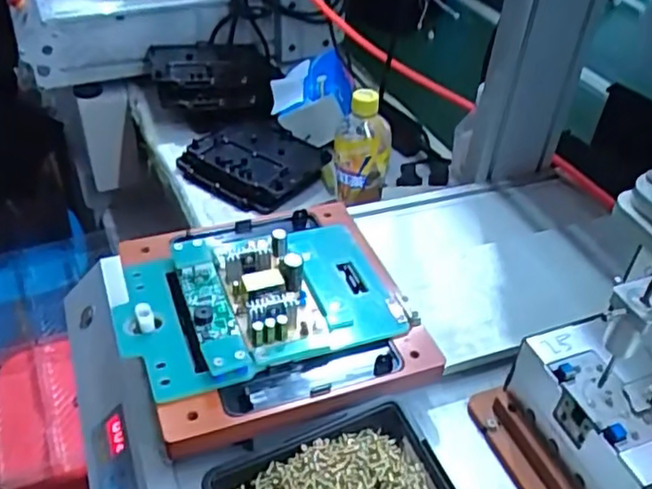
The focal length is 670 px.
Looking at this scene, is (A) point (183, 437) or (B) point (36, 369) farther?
(B) point (36, 369)

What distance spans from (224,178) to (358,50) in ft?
1.087

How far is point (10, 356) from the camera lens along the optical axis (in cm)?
108.2

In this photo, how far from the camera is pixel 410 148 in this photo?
1.030 meters

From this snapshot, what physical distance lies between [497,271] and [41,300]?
0.924 meters

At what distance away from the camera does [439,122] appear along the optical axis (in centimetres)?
100.8

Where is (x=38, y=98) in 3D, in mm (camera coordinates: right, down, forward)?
(-613, -312, 1430)

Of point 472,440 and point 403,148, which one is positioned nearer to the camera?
point 472,440

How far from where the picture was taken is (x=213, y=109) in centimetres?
104.3

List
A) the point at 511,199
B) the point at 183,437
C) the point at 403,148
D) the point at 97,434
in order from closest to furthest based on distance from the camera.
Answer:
the point at 183,437
the point at 97,434
the point at 511,199
the point at 403,148

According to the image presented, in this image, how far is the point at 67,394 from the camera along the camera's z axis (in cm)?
105.1

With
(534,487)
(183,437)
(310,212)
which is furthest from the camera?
(310,212)

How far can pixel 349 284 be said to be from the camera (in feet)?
1.719

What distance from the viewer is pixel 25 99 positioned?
147.1cm

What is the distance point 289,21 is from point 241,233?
695 mm

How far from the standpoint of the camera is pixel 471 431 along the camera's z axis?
0.503 m

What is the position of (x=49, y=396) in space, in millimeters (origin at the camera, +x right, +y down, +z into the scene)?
(-433, 239, 1049)

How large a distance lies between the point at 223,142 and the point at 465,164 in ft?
1.289

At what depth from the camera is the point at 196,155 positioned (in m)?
0.977

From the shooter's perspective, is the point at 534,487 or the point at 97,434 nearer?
the point at 534,487

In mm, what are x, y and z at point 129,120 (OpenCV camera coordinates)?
(-335, -211, 1141)

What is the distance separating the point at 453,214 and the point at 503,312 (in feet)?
0.513

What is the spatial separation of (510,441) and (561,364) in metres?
0.076
